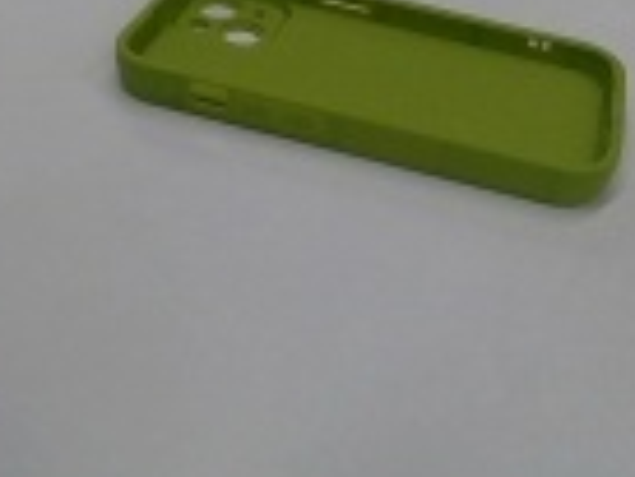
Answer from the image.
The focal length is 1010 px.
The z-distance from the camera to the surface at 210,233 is twenty-six centimetres.
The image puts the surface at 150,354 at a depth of twenty-three centimetres.
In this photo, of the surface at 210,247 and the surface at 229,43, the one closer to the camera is the surface at 210,247.
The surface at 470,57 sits thirty-three centimetres from the camera.
